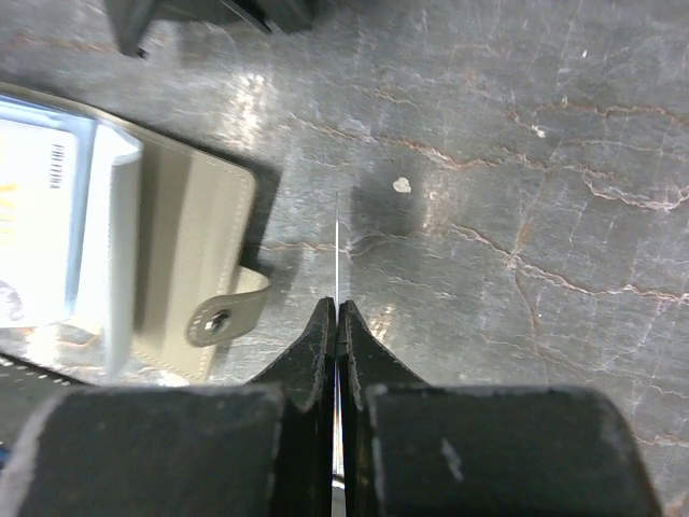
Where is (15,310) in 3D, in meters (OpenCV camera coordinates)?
(-0.142, 0.022, 0.181)

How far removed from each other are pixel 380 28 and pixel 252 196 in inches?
3.20

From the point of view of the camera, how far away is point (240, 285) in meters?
0.187

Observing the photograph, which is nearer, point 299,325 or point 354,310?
point 354,310

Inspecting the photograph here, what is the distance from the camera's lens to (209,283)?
184 millimetres

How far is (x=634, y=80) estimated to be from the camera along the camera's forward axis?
0.154 meters

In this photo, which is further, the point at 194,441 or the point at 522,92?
the point at 522,92

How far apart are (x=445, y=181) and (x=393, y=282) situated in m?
0.048

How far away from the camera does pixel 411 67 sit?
0.521ft

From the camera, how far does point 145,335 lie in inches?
7.76

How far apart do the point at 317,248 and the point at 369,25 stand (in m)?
0.089

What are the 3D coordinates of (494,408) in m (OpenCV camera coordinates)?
(0.012, 0.012, 0.033)

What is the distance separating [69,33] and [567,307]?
9.23 inches

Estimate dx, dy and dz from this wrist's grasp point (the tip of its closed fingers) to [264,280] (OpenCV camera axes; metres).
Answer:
(-0.033, -0.008, 0.039)

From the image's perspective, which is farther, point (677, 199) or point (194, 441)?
point (677, 199)

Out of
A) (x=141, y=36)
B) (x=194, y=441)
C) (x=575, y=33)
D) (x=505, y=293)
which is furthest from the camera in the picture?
(x=505, y=293)

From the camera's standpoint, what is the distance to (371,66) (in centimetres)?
16.0

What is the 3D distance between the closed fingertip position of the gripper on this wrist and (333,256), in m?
0.039

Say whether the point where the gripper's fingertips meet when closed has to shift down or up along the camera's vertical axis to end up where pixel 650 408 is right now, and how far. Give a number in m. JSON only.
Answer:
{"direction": "down", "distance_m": 0.051}

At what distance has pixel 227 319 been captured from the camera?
15.7cm

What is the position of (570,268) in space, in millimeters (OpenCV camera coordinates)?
(96, 4, 176)

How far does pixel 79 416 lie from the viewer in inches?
1.29

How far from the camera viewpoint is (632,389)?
7.48 inches

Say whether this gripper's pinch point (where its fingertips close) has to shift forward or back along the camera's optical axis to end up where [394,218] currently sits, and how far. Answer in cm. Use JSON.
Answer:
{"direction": "forward", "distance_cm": 2.7}

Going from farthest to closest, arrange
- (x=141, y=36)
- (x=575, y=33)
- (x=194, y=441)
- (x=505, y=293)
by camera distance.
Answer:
(x=505, y=293), (x=575, y=33), (x=141, y=36), (x=194, y=441)

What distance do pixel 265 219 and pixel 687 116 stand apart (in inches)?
6.60

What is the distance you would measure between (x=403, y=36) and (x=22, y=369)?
0.794 feet
